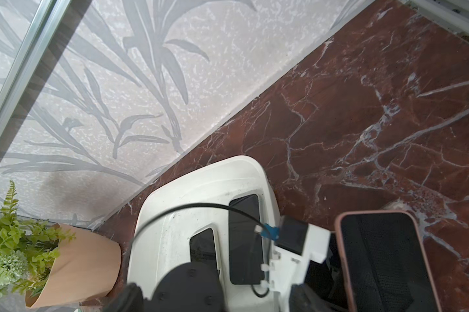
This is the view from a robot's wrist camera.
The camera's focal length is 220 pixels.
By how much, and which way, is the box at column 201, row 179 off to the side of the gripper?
left by 0.032 meters
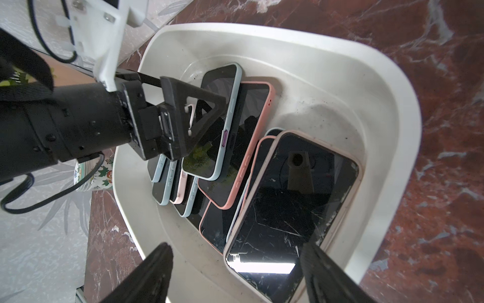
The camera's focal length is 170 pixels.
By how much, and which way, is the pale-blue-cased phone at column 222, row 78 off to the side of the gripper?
left by 0.021 meters
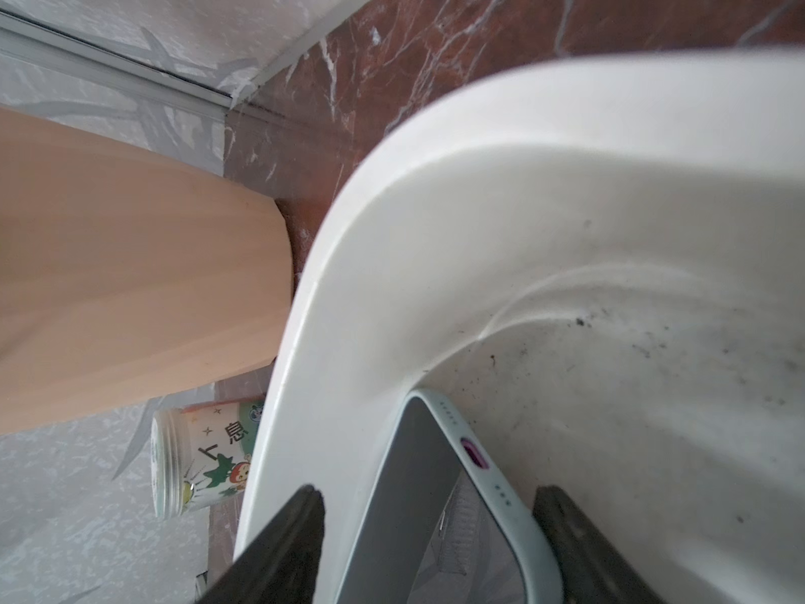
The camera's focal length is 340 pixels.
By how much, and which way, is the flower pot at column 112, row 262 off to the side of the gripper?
left by 0.179 meters
